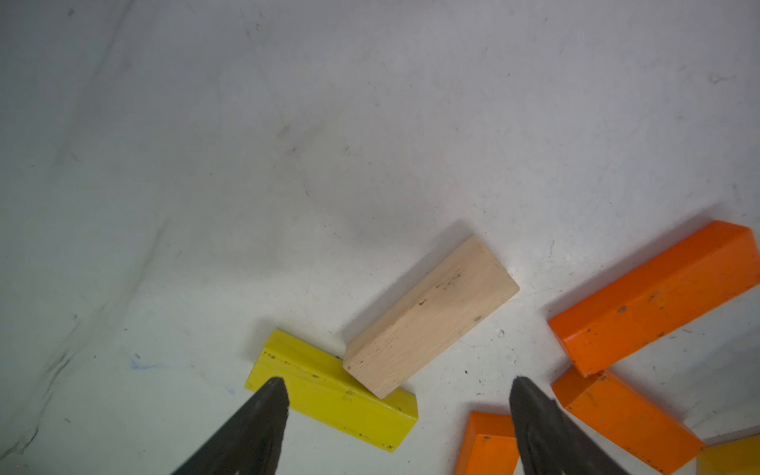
1. State whether the orange block @ (708,268) appears left or right of the gripper.
Right
2. State whether the yellow block @ (328,396) appears left or right of the gripper.
Left
3. State whether the pale wood block @ (468,285) appears left or right of the gripper.
Right
4. how far do the fingers have to go forward to get to the orange block @ (708,268)
No need to be exact.
About 37 mm
